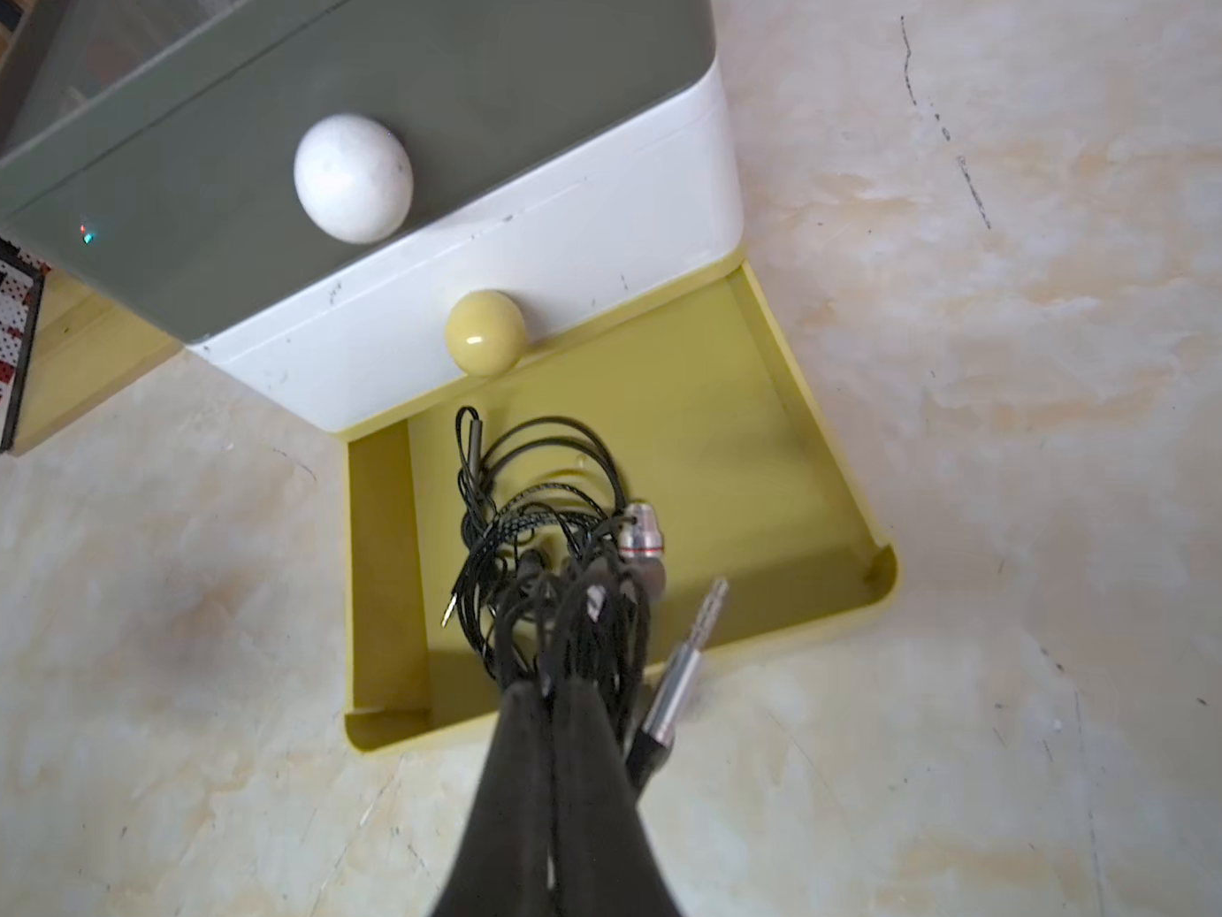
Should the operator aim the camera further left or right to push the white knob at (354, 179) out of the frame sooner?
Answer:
Right
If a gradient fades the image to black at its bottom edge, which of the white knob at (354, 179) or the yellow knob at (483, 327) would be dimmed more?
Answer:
The yellow knob
